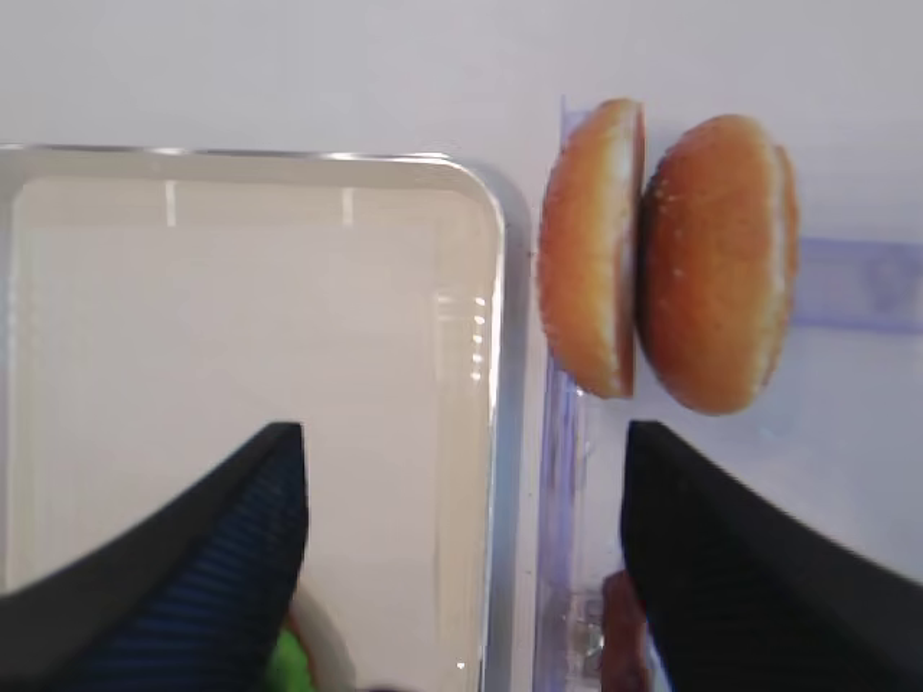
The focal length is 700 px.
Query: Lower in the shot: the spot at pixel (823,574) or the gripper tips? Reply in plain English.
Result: The spot at pixel (823,574) is lower in the shot.
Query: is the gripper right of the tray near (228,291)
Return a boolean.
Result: True
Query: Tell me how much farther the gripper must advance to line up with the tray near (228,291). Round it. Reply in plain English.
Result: Something like 8 inches.
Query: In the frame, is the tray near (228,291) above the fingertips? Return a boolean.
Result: True.
